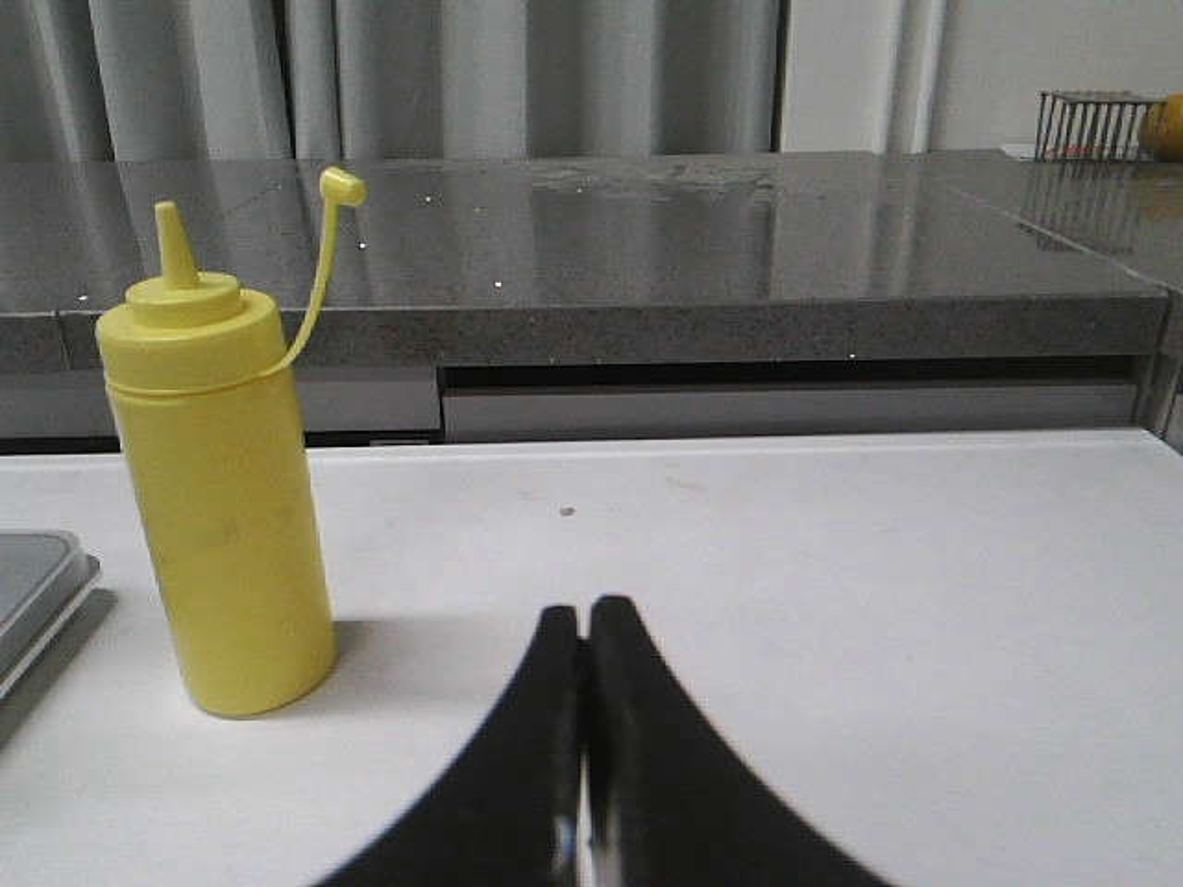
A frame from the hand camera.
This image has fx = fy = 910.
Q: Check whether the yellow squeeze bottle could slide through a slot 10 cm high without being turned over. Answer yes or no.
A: no
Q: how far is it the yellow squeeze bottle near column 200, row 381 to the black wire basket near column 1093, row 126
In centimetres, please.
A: 103.8 cm
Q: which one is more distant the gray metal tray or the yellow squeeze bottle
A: the gray metal tray
